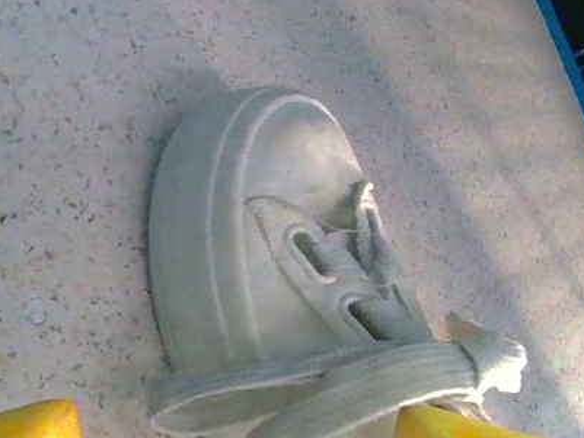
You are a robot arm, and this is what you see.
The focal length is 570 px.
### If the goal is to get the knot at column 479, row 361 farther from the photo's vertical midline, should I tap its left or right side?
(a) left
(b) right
a

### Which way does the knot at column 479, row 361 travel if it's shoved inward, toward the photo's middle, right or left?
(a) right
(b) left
b

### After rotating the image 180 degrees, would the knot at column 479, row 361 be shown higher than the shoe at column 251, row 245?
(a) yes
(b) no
a

